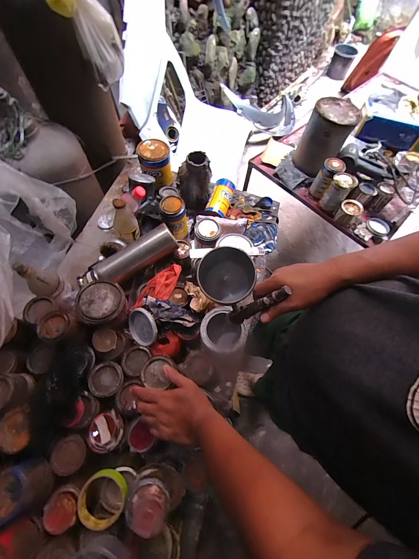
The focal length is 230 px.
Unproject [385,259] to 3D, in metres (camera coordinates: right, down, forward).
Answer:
(0.262, -0.030, 0.346)

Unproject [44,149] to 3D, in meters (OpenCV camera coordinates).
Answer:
(-0.503, -0.396, 0.709)

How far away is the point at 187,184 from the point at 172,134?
0.756 m

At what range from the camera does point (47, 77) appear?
0.725m

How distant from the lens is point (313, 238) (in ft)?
5.678

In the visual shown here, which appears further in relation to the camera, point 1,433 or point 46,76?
point 46,76

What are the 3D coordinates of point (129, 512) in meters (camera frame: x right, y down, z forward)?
(-0.133, 0.386, 0.384)

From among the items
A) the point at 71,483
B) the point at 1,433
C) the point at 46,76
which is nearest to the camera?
the point at 1,433

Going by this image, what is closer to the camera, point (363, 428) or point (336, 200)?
point (363, 428)

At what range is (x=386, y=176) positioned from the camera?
2.774ft

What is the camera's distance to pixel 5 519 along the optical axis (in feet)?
1.263

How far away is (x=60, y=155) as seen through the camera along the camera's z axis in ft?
2.424

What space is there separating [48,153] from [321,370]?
918 mm

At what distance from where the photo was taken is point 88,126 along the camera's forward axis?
84.8 centimetres

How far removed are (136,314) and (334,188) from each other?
75.0cm

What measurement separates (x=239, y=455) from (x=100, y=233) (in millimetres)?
728

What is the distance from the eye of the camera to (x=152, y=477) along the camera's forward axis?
41.5 centimetres

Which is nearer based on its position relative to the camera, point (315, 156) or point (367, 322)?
point (367, 322)

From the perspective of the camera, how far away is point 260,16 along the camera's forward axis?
1.886 metres

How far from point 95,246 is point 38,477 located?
561mm

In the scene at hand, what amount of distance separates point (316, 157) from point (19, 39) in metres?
0.997

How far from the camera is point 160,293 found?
1.947 ft

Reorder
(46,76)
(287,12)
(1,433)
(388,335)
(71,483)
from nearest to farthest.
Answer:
1. (388,335)
2. (1,433)
3. (71,483)
4. (46,76)
5. (287,12)
